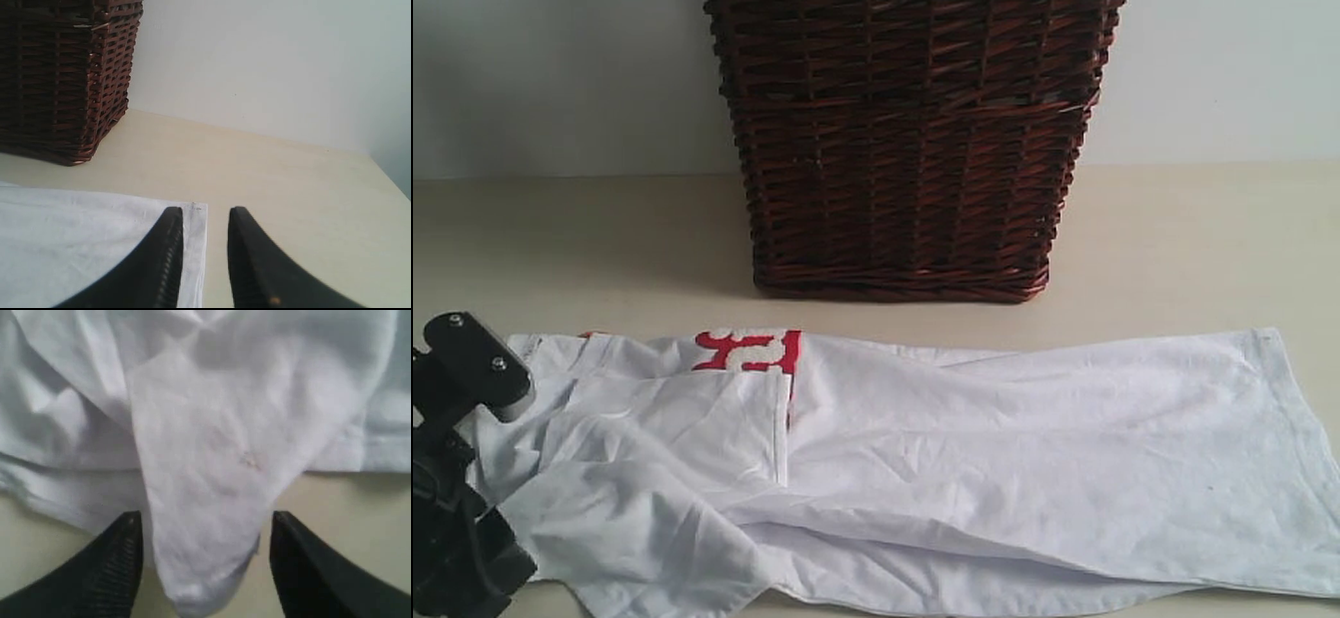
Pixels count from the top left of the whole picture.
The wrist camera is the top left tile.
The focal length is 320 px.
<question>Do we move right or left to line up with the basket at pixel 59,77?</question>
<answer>left</answer>
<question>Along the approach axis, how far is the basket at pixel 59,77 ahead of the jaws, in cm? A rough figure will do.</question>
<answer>30 cm</answer>
